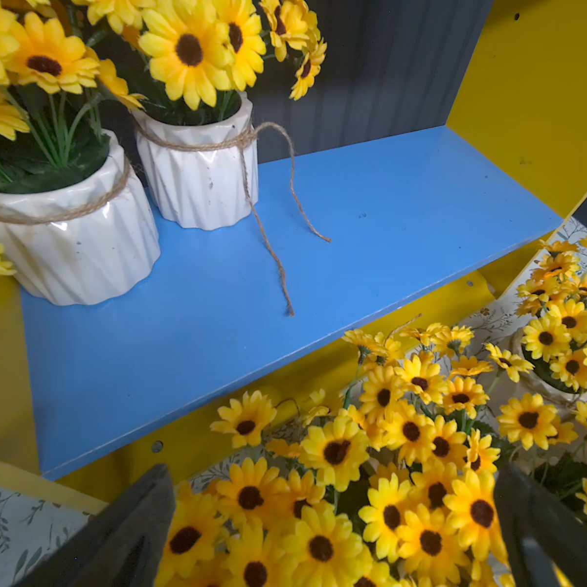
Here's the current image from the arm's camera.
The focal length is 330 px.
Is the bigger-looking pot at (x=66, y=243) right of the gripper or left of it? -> Looks like left.
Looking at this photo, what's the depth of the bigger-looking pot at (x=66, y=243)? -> 7.3 inches, roughly.
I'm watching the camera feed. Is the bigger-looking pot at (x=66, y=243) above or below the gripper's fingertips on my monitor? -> In the picture, the bigger-looking pot at (x=66, y=243) is above the gripper's fingertips.
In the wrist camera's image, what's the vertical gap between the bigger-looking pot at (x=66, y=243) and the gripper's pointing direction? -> Around 1.1 inches up, I think.
